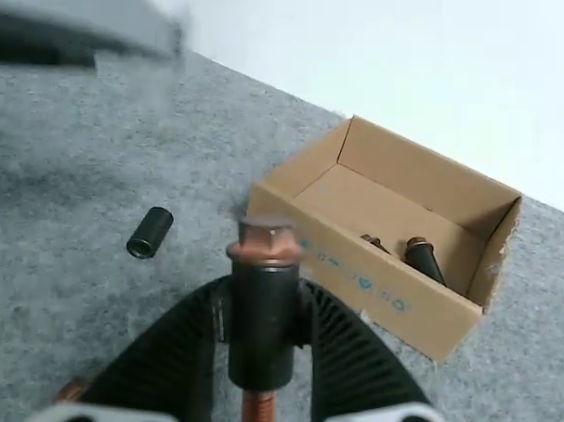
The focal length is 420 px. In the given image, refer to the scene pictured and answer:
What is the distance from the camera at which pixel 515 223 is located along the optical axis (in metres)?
0.283

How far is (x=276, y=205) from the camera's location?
25.6 centimetres

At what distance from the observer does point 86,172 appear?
313 mm

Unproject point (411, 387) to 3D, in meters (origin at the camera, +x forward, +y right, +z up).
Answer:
(0.081, 0.025, -0.034)

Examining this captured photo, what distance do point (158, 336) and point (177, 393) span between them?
1.9 cm

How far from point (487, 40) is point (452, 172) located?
0.137 m

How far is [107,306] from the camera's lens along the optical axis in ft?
0.754

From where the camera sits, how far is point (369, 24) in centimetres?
41.7

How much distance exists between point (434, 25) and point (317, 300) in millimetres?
362

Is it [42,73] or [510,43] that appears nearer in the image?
[510,43]

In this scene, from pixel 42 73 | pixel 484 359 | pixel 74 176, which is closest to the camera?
pixel 484 359

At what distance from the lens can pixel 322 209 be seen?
33.2 centimetres

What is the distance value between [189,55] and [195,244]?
1.090 feet

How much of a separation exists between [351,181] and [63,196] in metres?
0.226

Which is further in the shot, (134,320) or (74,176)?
(74,176)

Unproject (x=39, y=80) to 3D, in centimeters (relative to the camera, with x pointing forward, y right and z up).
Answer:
(40.4, -23.2, 12.5)

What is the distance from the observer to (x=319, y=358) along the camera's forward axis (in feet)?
0.304

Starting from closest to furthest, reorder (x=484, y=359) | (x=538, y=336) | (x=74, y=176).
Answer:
1. (x=484, y=359)
2. (x=538, y=336)
3. (x=74, y=176)

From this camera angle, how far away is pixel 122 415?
0.070 metres

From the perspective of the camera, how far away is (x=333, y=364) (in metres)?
0.090

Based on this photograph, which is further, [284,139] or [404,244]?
[284,139]

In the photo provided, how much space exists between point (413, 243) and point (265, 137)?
182 millimetres

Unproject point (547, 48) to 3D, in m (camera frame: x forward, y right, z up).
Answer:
(0.354, 0.227, 0.139)
